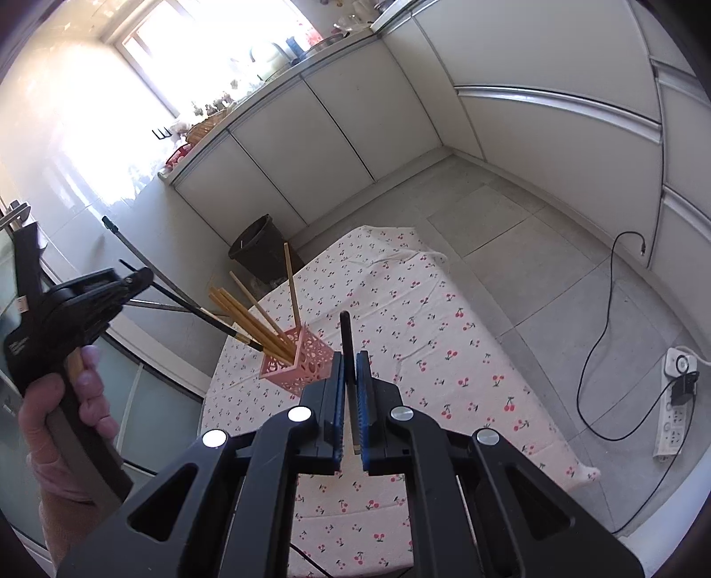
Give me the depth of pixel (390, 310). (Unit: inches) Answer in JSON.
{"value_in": 17.4}

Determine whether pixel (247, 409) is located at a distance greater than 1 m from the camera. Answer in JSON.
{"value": false}

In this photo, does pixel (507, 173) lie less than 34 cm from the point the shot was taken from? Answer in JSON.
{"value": false}

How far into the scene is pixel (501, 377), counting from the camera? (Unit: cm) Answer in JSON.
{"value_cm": 27.1}

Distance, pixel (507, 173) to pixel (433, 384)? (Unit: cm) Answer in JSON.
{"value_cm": 88.4}

